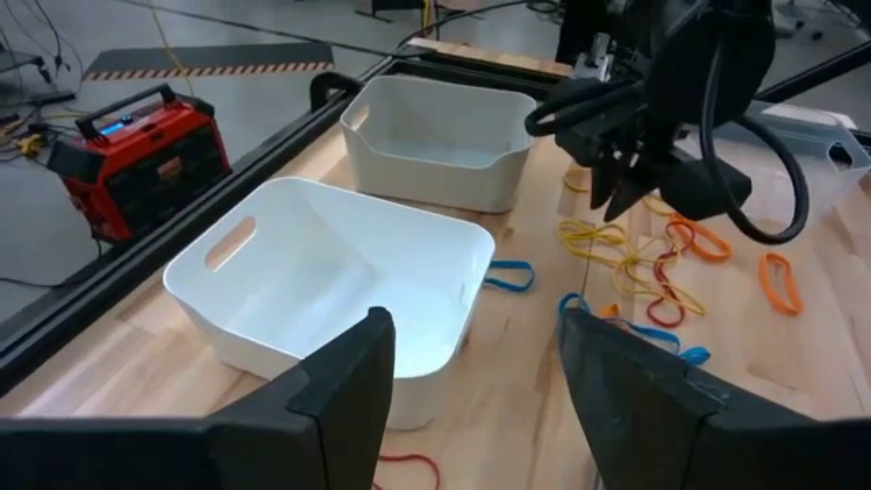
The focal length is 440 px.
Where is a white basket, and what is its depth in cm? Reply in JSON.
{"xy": [437, 138], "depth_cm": 56.1}
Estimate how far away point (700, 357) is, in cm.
34.1
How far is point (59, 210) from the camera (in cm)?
174.6
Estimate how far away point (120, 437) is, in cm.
3.5
